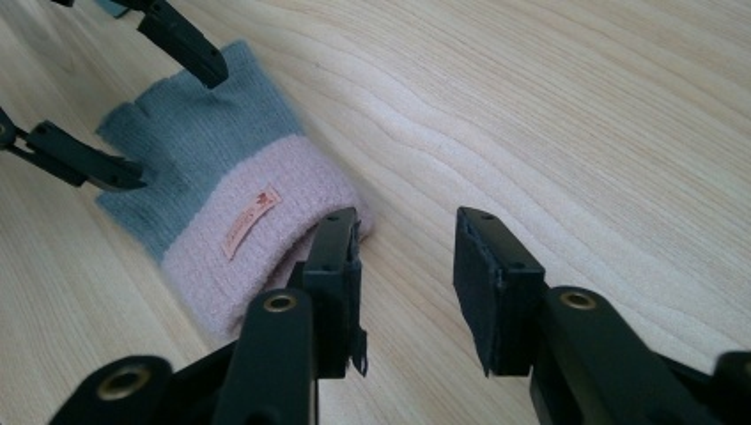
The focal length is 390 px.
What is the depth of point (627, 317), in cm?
15.4
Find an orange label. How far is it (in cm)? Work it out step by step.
Position in the image: (266, 199)
Endpoints: (223, 251), (273, 192)
Size in pixels = sqrt((273 - 223)^2 + (251 - 192)^2) = 77 px
Physical size: about 3.1 cm
Depth = focal length * physical size / size in pixels = 390 * 3.1 / 77 = 15.7 cm
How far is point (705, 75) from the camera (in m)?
0.187
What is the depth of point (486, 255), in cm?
7.9
